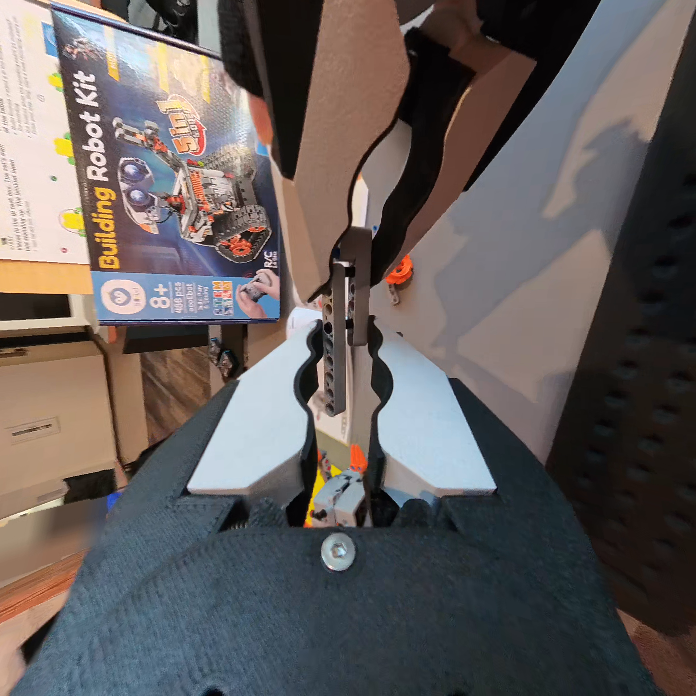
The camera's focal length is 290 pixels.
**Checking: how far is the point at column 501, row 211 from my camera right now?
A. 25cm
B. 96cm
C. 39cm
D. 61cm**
A

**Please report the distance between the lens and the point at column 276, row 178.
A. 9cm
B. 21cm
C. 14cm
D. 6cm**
A

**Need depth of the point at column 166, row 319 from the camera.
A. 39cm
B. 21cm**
A

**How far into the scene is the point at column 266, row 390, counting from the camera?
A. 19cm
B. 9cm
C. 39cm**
B

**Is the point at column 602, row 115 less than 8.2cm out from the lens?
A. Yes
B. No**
B

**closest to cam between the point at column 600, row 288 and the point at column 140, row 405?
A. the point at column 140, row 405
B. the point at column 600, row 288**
B

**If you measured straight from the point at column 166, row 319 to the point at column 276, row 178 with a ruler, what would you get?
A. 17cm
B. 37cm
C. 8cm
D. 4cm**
B

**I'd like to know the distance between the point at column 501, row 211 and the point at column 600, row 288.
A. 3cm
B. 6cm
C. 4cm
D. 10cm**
D

